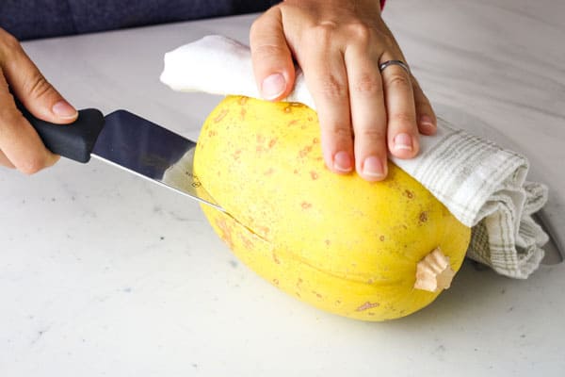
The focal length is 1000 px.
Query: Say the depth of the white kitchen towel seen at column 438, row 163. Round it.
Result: The white kitchen towel seen at column 438, row 163 sits about 26 in away.
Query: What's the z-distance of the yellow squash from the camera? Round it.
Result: About 26 in from the camera.
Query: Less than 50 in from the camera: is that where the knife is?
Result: yes
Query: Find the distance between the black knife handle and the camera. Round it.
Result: 28 in or so.
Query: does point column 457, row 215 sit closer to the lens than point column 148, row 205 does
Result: yes
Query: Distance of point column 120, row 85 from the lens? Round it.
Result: Close to 38 in.
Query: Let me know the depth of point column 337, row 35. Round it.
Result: Roughly 28 in from the viewpoint.
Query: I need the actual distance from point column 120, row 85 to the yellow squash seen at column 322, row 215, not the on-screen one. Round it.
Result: I get 15 in.
